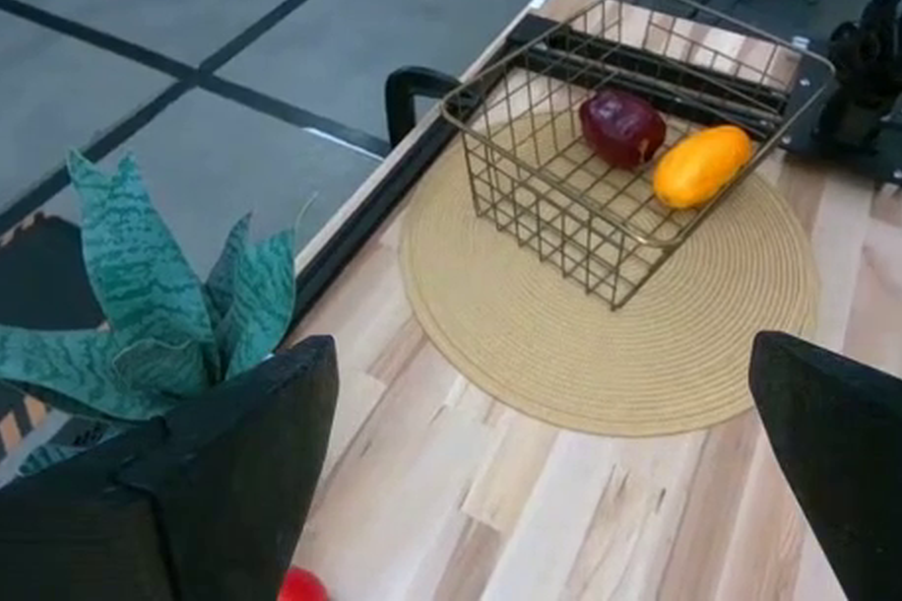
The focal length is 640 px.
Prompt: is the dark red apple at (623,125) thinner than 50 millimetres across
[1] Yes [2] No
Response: [2]

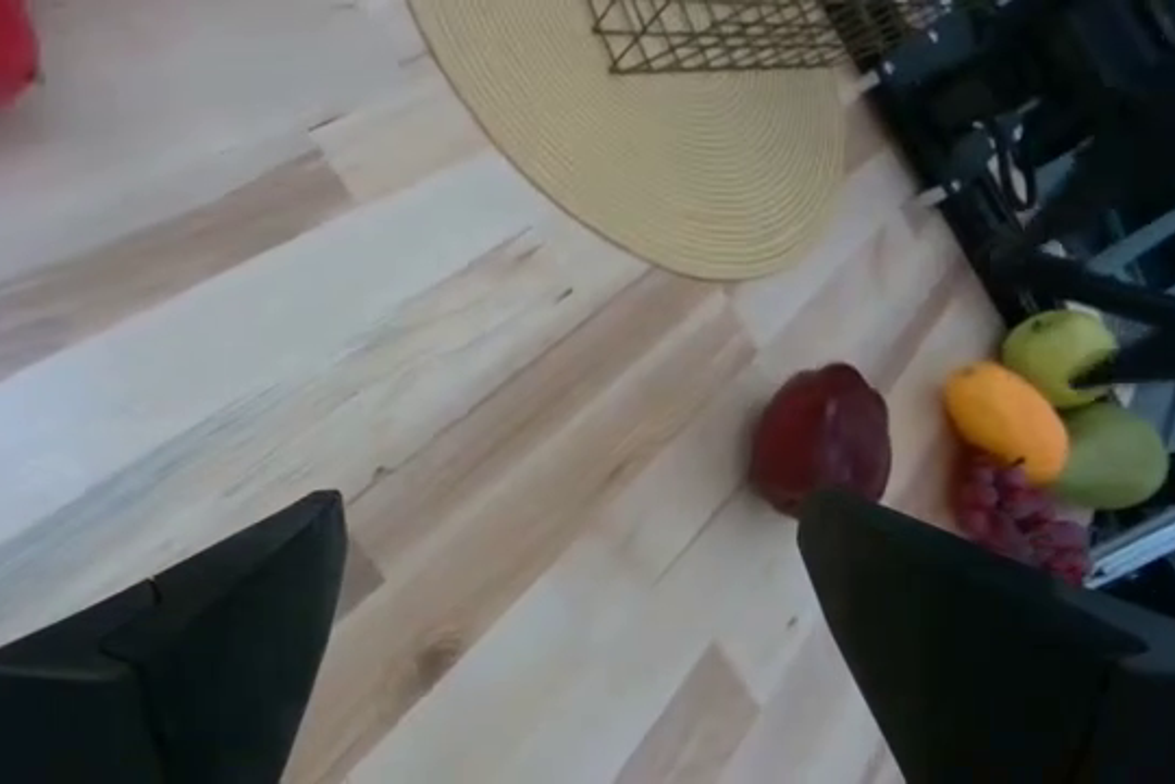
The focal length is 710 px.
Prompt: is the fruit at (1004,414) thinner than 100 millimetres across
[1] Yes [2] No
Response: [1]

